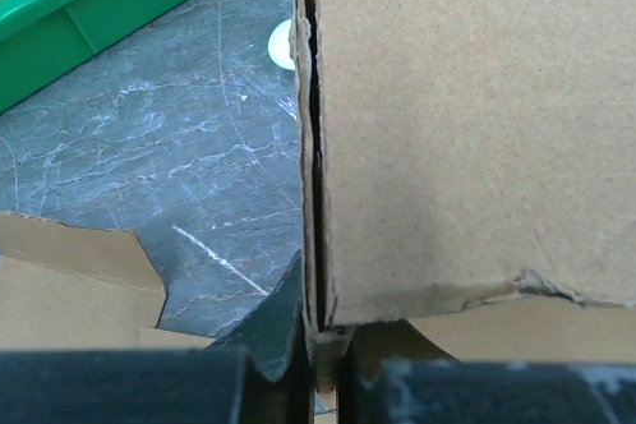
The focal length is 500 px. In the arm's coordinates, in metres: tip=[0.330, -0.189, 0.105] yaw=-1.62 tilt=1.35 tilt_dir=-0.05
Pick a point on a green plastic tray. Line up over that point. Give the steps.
Green plastic tray: at (8, 51)
Going straight down, the gripper lands at: (326, 264)
Offset right in the picture ~ -0.166 m
Offset up in the picture ~ 0.135 m
Picture right, in the arm's axes = (cos(yaw), sin(yaw)) = (cos(-1.62), sin(-1.62)) = (-0.049, -0.999)
Picture up, in the arm's axes = (-sin(yaw), cos(yaw)) = (0.999, -0.049)
Move = offset right * picture right + offset up * picture up = -0.166 * (-0.049, -0.999) + 0.135 * (0.999, -0.049) = (0.143, 0.159) m
Target = tip + move = (0.330, -0.189) + (0.143, 0.159) = (0.473, -0.030) m
Distance to move = sqrt(0.143**2 + 0.159**2) = 0.214 m
Already lined up (within 0.02 m)? 0.214 >= 0.02, so no
